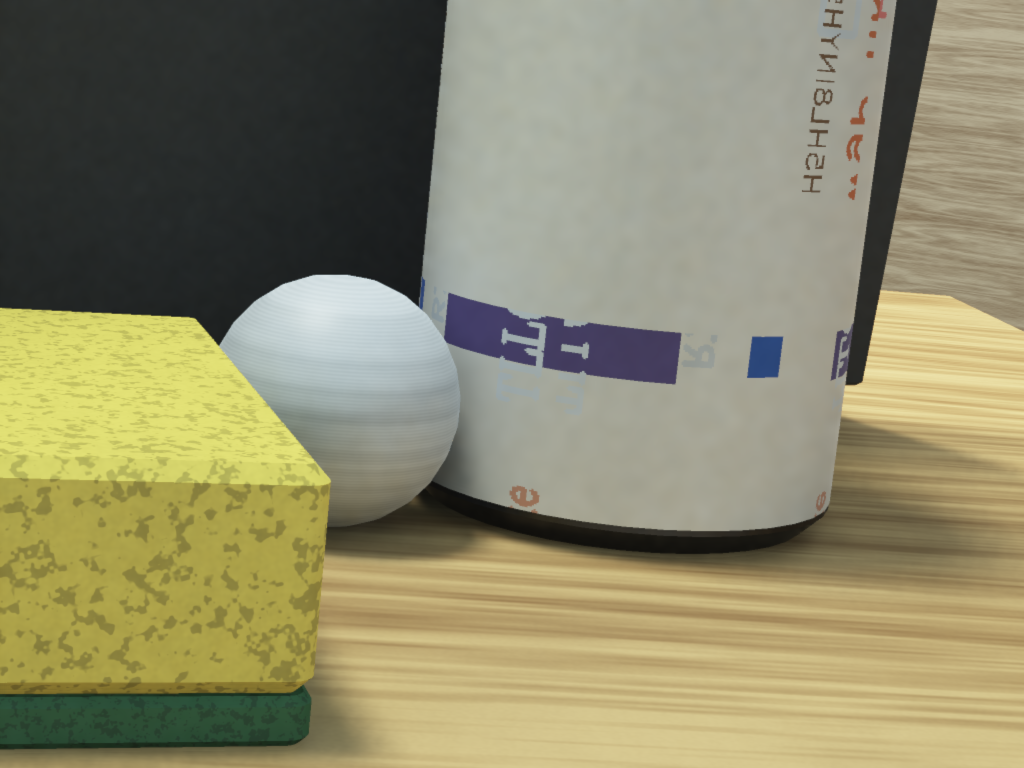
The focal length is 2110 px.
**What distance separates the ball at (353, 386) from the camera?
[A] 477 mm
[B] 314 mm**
B

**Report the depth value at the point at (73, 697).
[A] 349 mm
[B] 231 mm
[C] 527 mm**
B

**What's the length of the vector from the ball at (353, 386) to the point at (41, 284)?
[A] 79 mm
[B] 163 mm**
A

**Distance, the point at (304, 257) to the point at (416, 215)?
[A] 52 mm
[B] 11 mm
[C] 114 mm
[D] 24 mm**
D

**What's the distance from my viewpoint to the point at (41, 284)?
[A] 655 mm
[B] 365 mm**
B

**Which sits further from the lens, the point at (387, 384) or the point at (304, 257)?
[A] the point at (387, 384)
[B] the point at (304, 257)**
B

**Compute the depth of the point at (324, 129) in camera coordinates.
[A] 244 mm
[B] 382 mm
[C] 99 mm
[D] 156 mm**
B

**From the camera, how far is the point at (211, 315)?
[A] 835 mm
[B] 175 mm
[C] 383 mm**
C

